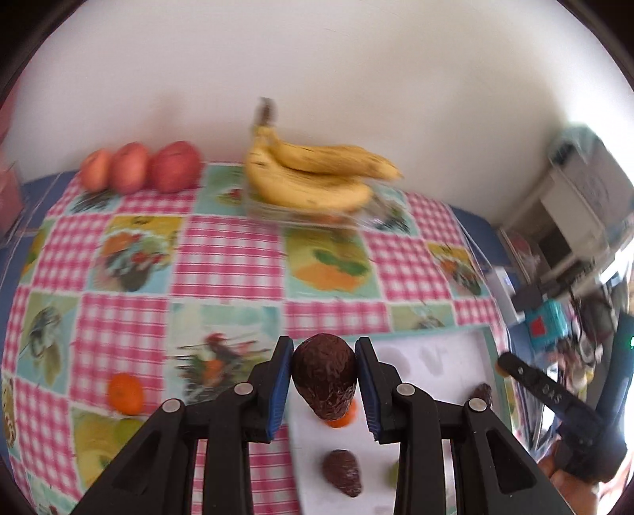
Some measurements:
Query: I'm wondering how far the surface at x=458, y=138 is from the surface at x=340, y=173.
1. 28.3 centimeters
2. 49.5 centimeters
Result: 1. 28.3 centimeters
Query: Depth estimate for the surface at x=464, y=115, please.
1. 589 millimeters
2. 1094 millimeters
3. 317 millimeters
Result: 3. 317 millimeters
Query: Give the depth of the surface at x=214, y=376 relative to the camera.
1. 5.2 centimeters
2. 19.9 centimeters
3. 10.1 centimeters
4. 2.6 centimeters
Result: 2. 19.9 centimeters
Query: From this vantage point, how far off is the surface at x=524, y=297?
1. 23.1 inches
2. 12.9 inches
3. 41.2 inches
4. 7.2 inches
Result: 2. 12.9 inches
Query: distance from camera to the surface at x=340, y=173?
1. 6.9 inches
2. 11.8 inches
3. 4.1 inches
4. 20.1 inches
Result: 2. 11.8 inches
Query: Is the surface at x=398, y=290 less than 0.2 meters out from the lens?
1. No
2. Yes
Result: 1. No
